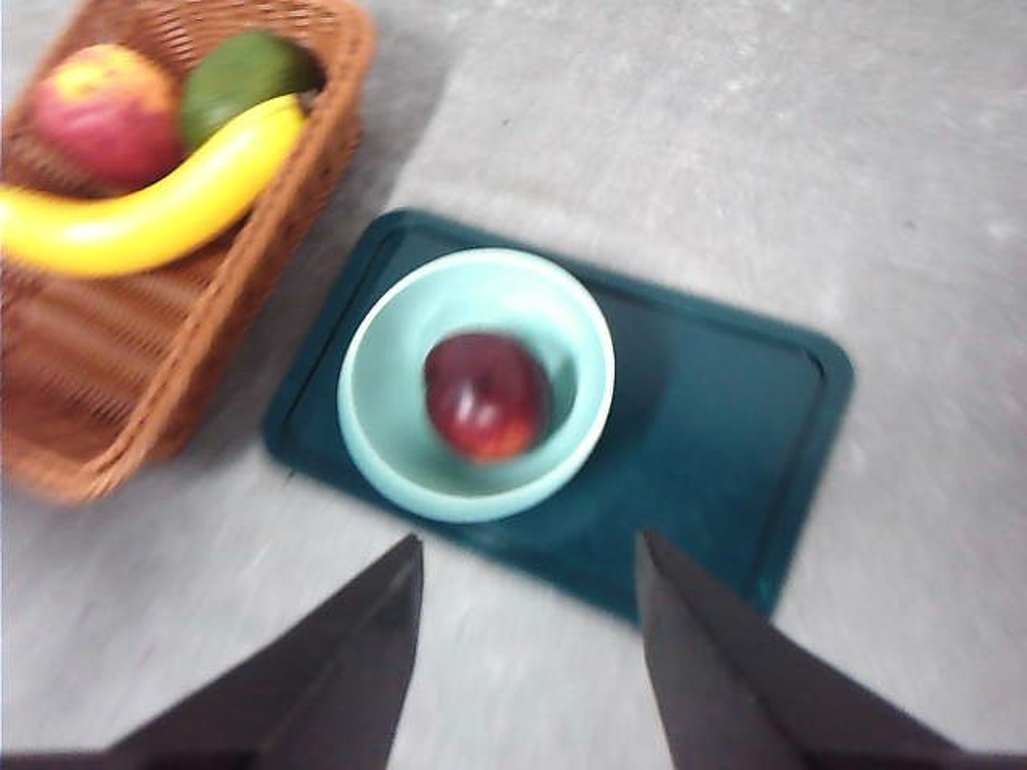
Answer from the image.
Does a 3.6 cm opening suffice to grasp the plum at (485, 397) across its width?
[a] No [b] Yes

[a]

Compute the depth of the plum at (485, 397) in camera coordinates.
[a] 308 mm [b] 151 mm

[a]

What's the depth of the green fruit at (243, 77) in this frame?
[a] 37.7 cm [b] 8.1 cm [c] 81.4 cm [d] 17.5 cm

[a]

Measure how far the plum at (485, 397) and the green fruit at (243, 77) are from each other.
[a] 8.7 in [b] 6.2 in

[a]

